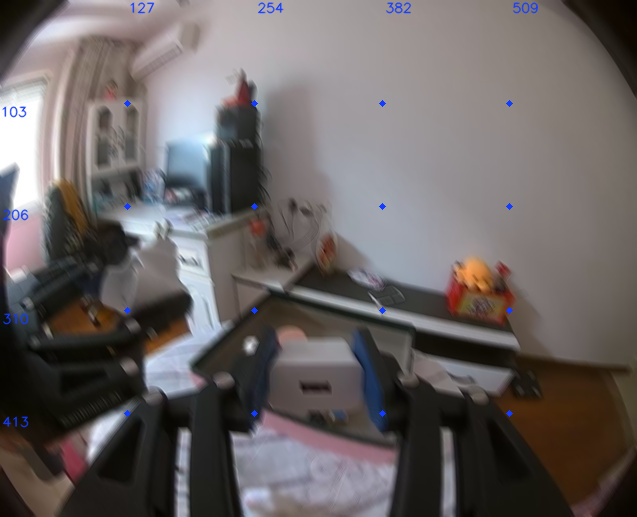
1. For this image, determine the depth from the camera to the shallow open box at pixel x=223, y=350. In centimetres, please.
Roughly 34.6 centimetres
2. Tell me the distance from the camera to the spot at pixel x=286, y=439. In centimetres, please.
Roughly 25.3 centimetres
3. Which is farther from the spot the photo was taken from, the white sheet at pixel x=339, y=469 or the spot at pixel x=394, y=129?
The spot at pixel x=394, y=129
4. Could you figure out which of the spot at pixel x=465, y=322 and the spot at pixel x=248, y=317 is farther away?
The spot at pixel x=465, y=322
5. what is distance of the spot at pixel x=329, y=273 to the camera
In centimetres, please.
Roughly 134.9 centimetres
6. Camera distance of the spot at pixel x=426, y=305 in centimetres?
Roughly 110.3 centimetres
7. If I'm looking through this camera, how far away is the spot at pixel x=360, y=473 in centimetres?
Roughly 20.9 centimetres
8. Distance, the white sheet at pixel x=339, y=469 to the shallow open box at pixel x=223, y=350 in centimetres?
Roughly 23.9 centimetres
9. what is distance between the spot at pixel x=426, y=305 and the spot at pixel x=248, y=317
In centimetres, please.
Roughly 96.3 centimetres
